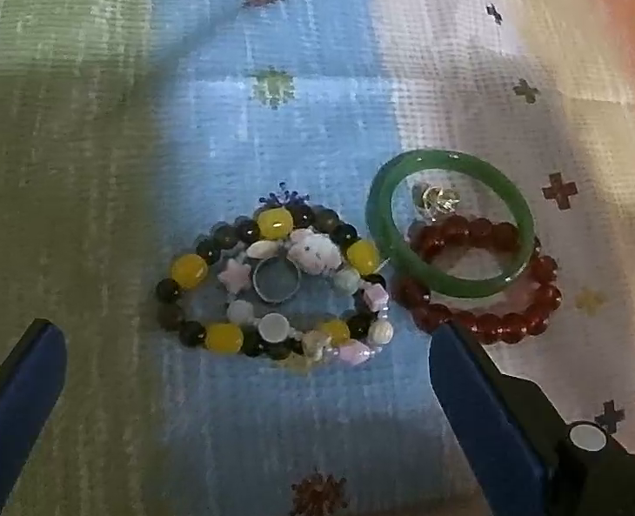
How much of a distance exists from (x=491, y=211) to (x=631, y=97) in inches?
6.29

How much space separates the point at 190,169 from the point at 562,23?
261 mm

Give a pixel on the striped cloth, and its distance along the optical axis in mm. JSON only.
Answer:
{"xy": [63, 48], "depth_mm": 216}

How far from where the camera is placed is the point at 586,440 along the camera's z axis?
0.260ft

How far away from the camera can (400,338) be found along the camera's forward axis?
214mm

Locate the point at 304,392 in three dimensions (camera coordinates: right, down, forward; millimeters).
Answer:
(-4, 51, 198)

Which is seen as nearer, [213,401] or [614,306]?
[213,401]

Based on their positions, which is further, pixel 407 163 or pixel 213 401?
pixel 407 163

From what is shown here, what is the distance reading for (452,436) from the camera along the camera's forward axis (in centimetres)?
20.7

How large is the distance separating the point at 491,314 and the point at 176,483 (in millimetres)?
143

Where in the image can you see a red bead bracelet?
(509, 326)

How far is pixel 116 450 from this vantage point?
171 millimetres

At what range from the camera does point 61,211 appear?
7.65 inches

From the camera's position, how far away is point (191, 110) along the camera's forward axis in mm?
222

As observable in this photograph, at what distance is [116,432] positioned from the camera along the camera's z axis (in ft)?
0.569

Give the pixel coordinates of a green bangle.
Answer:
(451, 220)

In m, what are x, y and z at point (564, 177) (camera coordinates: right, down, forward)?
(0.130, -0.038, 0.257)

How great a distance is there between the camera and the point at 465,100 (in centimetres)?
25.8

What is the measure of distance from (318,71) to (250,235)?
8.9cm

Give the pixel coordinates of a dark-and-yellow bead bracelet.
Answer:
[270, 279]

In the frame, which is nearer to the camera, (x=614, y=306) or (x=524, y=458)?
(x=524, y=458)
